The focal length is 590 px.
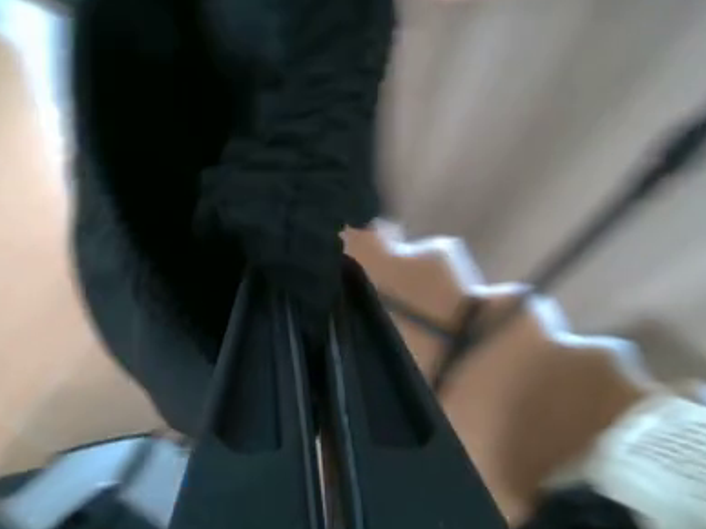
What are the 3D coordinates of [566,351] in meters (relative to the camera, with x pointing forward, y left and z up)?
(1.266, -0.422, -0.176)

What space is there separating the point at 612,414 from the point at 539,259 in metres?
0.351

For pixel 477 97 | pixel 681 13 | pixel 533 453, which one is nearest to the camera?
pixel 681 13

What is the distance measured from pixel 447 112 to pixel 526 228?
26.5 centimetres

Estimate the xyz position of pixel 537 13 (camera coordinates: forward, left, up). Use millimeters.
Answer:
(749, -212, 294)

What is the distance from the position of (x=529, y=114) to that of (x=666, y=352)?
1.874ft

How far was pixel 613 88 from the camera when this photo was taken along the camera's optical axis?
2.549 feet

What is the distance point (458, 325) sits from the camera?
126.0 centimetres

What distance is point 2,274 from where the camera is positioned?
4.038ft

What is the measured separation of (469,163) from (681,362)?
55.2 centimetres

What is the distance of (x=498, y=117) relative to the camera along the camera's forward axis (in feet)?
3.014

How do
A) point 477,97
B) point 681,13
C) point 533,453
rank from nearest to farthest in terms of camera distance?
point 681,13
point 477,97
point 533,453

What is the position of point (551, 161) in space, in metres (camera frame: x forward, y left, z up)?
(0.922, -0.283, 0.149)

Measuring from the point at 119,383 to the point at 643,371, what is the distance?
1.061 meters

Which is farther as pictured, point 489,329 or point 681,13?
point 489,329

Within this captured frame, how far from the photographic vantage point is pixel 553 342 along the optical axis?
127.2 cm

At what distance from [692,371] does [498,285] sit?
36.7 cm

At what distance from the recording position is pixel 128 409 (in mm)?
1150

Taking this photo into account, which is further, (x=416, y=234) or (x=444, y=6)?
(x=416, y=234)

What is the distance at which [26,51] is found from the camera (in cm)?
149.8

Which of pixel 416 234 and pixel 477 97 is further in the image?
pixel 416 234

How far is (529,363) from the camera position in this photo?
4.081ft

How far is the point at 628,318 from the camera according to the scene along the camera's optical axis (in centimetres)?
113.8
